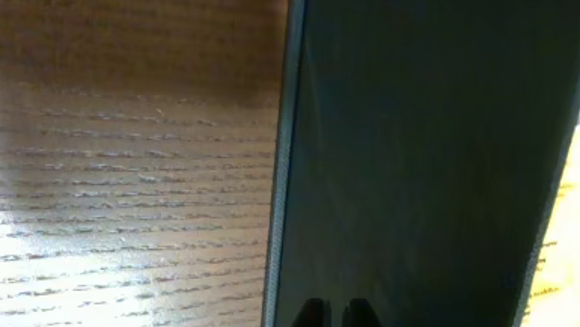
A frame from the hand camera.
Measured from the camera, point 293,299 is 13.8 cm away.
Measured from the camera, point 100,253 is 12.6 cm away.
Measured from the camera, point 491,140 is 7.3 cm away.
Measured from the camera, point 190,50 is 11.6 cm away.
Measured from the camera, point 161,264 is 13.3 cm away.
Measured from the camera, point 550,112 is 6.4 cm away.
